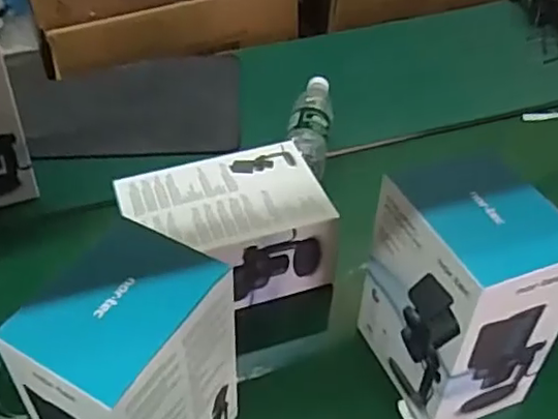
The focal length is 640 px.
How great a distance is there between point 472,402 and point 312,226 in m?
0.24

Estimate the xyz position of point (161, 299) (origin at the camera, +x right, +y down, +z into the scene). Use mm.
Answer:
(-89, 69, 485)

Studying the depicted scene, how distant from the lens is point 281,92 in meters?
1.15

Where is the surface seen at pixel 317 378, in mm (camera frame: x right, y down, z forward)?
(45, 198, 756)

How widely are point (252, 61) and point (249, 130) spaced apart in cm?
25.6

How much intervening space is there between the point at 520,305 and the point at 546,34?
0.85 meters

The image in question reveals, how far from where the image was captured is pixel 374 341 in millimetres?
714

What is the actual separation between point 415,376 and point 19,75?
1149 millimetres

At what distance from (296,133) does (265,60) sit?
348 millimetres

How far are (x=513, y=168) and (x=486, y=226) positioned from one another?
0.73 meters

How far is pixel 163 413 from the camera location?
1.620 feet

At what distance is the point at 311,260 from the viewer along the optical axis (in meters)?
0.75

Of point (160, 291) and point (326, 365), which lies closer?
point (160, 291)

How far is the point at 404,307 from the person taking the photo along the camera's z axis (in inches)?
24.63

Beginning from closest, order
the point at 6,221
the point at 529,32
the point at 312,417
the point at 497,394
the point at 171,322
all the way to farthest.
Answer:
the point at 171,322, the point at 497,394, the point at 312,417, the point at 6,221, the point at 529,32

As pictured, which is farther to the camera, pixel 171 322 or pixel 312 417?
pixel 312 417

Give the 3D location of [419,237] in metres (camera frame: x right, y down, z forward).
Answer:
(0.120, 0.024, 0.562)

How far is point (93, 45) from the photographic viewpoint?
1.19 metres

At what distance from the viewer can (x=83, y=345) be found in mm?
458

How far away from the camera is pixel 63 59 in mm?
1193

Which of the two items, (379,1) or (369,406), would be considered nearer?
(369,406)

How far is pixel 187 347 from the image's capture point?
48.6 centimetres

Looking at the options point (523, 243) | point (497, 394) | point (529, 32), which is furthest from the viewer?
point (529, 32)
